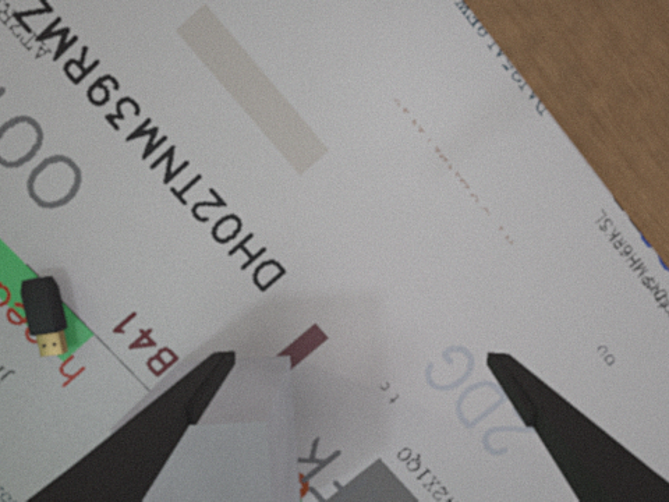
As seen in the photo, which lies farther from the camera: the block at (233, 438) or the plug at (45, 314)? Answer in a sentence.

Of the two, the block at (233, 438) and the plug at (45, 314), the farther is the plug.

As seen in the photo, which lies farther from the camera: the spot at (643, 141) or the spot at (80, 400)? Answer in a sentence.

Of the two, the spot at (643, 141) and the spot at (80, 400), the farther is the spot at (643, 141).

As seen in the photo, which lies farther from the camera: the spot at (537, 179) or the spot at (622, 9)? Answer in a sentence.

Of the two, the spot at (537, 179) and the spot at (622, 9), the farther is the spot at (622, 9).

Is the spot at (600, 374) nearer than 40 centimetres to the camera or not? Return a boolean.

True

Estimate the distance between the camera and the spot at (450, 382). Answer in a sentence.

The photo places the spot at (450, 382) at a depth of 24.1 centimetres.

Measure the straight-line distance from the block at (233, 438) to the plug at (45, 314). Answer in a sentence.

The distance from the block at (233, 438) to the plug at (45, 314) is 12.9 centimetres.

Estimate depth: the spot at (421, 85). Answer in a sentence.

In camera coordinates, the spot at (421, 85) has a depth of 22.2 centimetres.

